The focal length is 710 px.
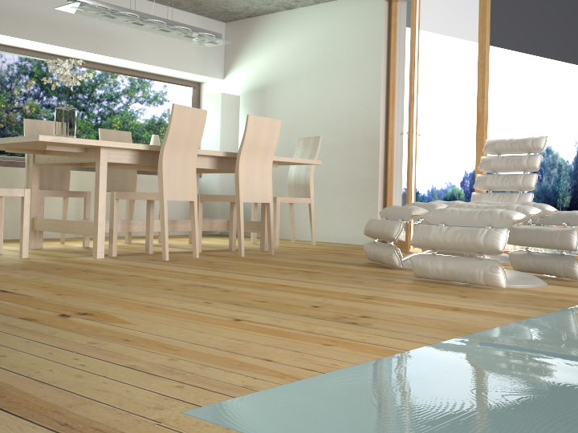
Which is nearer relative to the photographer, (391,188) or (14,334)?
(14,334)

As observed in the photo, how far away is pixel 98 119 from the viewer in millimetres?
7453

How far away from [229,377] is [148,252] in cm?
359

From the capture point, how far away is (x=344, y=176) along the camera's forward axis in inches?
277

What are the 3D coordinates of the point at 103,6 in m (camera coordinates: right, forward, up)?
(-1.32, 5.05, 1.51)

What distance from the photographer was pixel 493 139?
5.79 meters

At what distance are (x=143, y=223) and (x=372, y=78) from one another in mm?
2741

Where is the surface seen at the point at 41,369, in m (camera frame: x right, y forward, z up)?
(-0.58, 1.69, -0.36)

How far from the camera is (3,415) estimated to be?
1.33 m

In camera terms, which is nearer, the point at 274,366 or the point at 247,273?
the point at 274,366

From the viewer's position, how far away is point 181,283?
11.2 feet

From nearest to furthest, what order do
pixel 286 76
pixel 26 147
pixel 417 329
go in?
pixel 417 329, pixel 26 147, pixel 286 76

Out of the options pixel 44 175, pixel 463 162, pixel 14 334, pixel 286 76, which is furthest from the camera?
pixel 463 162

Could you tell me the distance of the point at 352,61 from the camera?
697 centimetres

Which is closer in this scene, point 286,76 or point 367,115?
point 367,115

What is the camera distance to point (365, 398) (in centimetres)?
149

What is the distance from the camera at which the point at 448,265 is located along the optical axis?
11.9ft

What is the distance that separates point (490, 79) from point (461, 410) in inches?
205

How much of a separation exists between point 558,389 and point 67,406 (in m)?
1.06

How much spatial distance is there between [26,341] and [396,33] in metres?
5.34

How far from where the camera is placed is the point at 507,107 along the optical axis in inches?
239

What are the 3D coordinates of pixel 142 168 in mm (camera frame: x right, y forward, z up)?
(-1219, 5941, 399)

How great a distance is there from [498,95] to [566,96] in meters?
0.59
